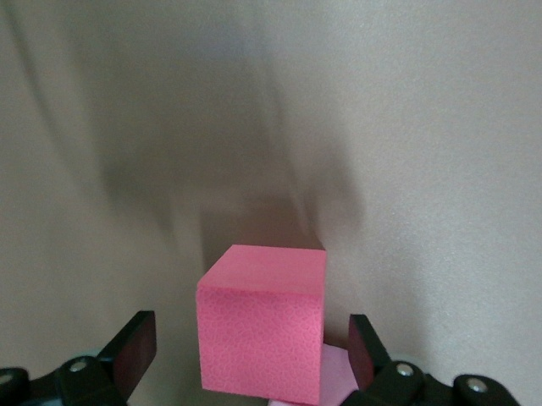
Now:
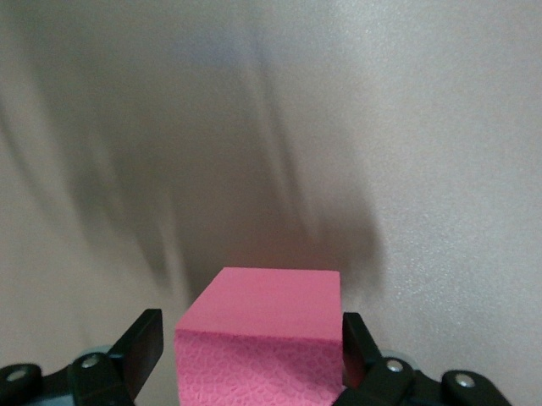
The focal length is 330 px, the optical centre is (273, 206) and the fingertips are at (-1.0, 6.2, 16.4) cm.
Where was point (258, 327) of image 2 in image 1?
[260, 286]
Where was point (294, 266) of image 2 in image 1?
[288, 245]
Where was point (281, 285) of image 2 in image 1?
[277, 259]
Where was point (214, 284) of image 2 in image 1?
[225, 256]
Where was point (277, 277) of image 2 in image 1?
[274, 253]
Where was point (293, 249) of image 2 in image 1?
[288, 232]
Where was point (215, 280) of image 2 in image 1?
[226, 253]
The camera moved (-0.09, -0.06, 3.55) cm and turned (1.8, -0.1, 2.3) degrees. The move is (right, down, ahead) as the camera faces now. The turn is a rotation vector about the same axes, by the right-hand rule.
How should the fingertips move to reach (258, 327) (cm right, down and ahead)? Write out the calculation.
In image 1: (260, 286)
Lens distortion: small
Without the rotation = (260, 286) rotated by (-1.8, 0.1, -2.3) degrees = (264, 298)
Shift in y = 298 - 327 = -29 px
Pixels from centre = 298 - 206 = 92 px
Depth = (focal length * move down - pixels from centre * move ahead) / shift = (330 * (-0.06) - 92 * 3.55) / (-29) = (-19.8 - 326.6) / (-29) = -346.4 / (-29) = 11.9 cm
Right of the camera = (x - centre x) * depth / focal length = (258 - 273) * 11.9 / 330 = -0.5 cm
Down from the camera = (y - centre y) * depth / focal length = (327 - 206) * 11.9 / 330 = 4.4 cm
From the fingertips = (right, down, depth) - fingertips = (-0.5, 4.4, 11.9) - (-1.0, 6.2, 16.4) = (0.5, -1.8, -4.5) cm
If I closed now, would that point be between the fingertips? no
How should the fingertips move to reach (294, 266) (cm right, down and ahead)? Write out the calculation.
In image 1: (288, 245)
Lens distortion: small
Without the rotation = (288, 245) rotated by (-1.8, 0.1, -2.3) degrees = (290, 255)
Shift in y = 255 - 266 = -11 px
Pixels from centre = 255 - 206 = 49 px
Depth = (focal length * move down - pixels from centre * move ahead) / shift = (330 * (-0.06) - 49 * 3.55) / (-11) = (-19.8 - 173.95) / (-11) = -193.75 / (-11) = 17.6 cm
Right of the camera = (x - centre x) * depth / focal length = (294 - 273) * 17.6 / 330 = 1.1 cm
Down from the camera = (y - centre y) * depth / focal length = (266 - 206) * 17.6 / 330 = 3.2 cm
From the fingertips = (right, down, depth) - fingertips = (1.1, 3.2, 17.6) - (-1.0, 6.2, 16.4) = (2.1, -3.0, 1.2) cm
If I closed now, would that point be between the fingertips? no
